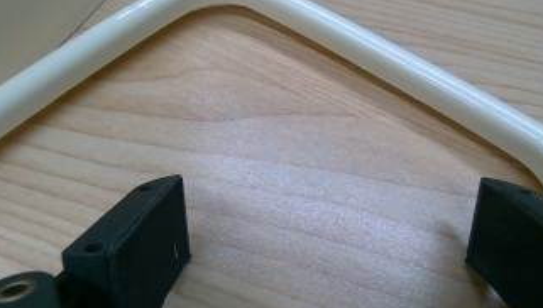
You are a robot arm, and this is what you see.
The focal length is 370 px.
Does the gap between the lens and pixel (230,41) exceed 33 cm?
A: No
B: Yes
A
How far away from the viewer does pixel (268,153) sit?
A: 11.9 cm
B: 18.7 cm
A
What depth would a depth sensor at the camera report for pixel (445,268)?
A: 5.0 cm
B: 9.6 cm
B
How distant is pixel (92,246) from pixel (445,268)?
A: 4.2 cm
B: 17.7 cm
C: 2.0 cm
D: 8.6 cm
D
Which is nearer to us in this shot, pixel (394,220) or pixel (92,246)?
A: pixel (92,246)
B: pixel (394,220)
A
